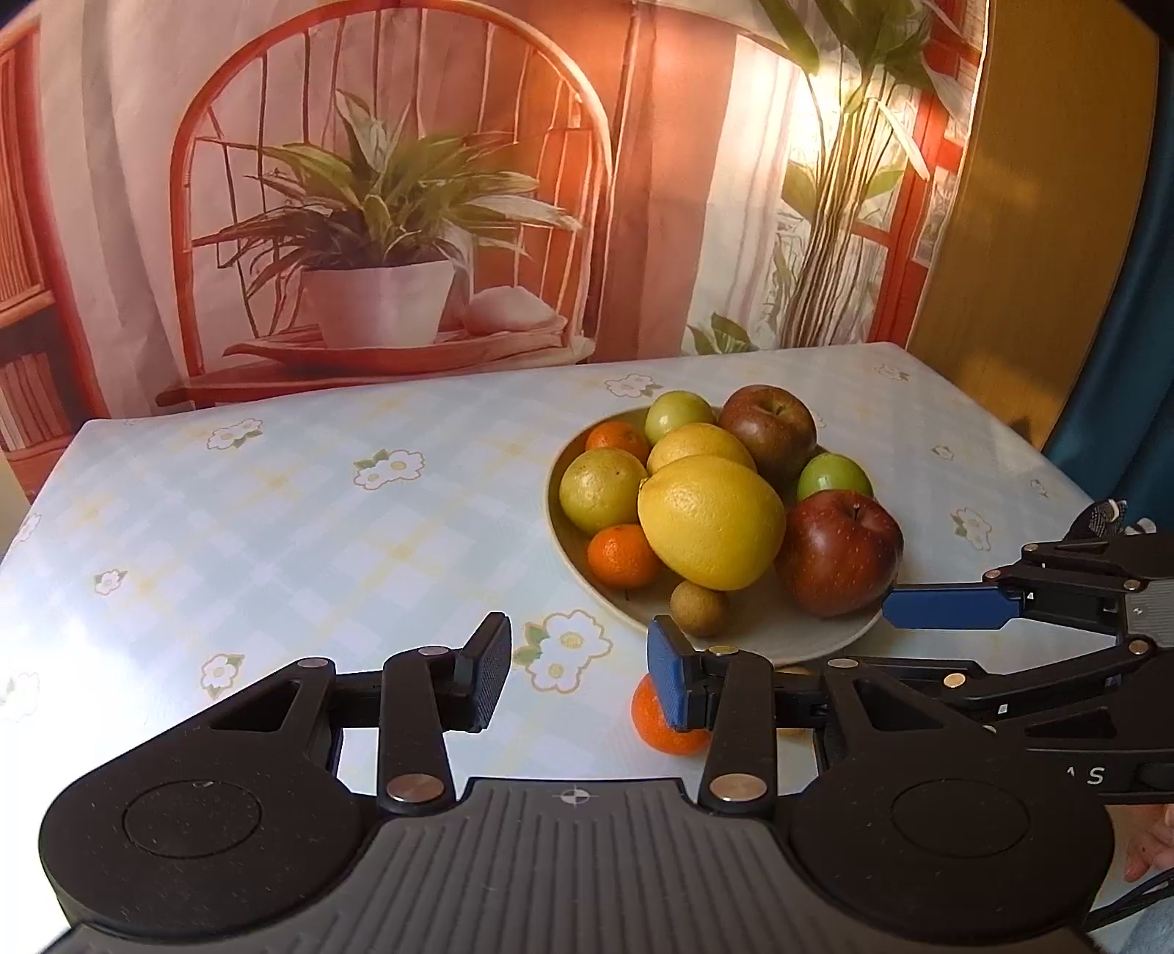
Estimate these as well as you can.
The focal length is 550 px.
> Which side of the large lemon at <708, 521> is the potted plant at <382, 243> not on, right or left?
Right
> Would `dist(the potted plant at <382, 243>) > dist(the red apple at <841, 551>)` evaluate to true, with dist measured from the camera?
Yes
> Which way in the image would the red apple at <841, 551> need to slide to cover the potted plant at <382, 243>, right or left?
Left
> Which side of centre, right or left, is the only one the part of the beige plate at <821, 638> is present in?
Right
